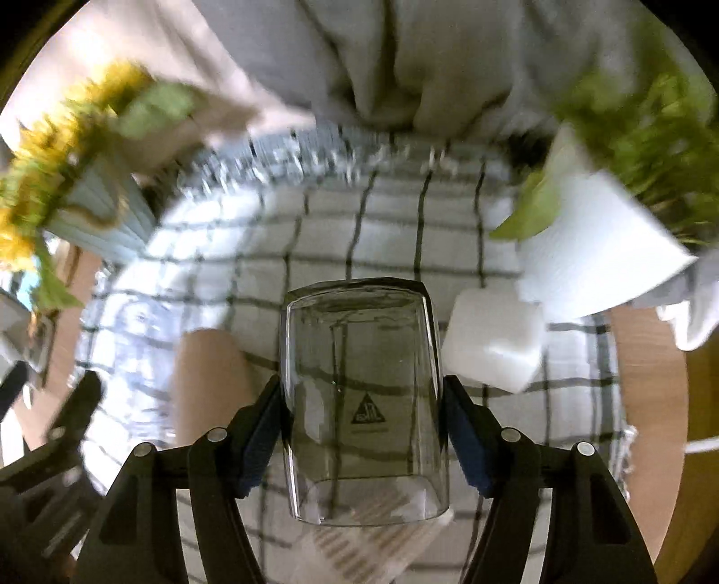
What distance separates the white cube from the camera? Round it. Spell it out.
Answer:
Sixteen centimetres
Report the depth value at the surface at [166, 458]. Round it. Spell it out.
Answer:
Six centimetres
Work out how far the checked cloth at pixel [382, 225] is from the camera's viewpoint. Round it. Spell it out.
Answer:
Twenty-four centimetres
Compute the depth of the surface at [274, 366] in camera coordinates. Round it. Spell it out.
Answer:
Twenty centimetres
